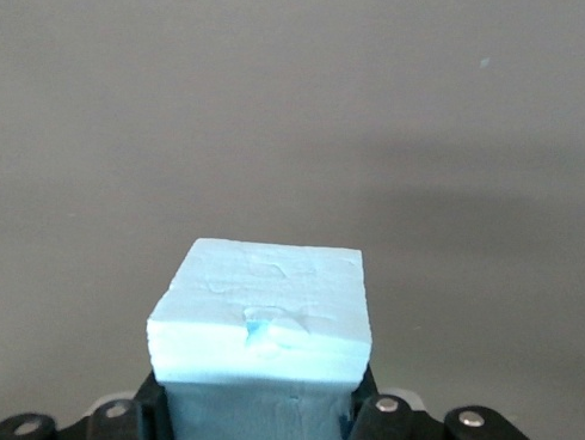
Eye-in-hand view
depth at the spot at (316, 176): 573 mm
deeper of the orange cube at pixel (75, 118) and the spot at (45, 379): not in view
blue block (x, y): (260, 313)
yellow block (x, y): yellow block not visible
